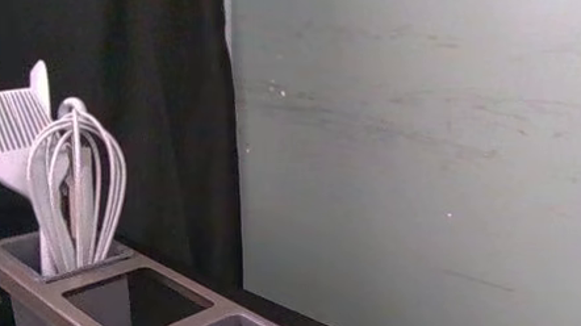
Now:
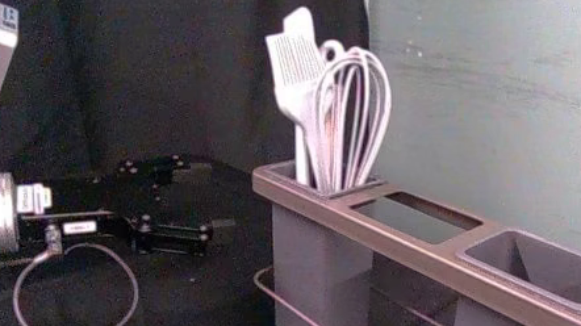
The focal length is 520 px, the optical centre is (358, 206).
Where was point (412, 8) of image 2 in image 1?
[272, 46]
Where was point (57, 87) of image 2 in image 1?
out of view
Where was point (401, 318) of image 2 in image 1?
out of view
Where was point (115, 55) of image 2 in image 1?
out of view
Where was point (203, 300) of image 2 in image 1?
out of view
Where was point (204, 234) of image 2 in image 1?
out of view
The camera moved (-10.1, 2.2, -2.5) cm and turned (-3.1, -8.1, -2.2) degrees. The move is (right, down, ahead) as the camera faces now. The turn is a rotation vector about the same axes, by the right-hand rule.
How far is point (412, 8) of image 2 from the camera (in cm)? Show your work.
In image 1: (272, 46)
Lens distortion: small
Corrected for the turn = (272, 46) rotated by (3.1, 8.1, 2.2) degrees = (352, 15)
Disparity in x = 352 − 412 = -60 px
Pixels from centre = 352 − 358 = -6 px
Depth = (focal length × move right − pixels from centre × move ahead) / disparity = (520 × (-10.1) − (-6) × (-2.5)) / (-60) = (-5252 − 15) / (-60) = -5267 / (-60) = 87.8 cm
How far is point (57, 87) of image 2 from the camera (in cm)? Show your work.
In image 1: out of view, so can't triangulate
Depth ≈ 72.7 cm
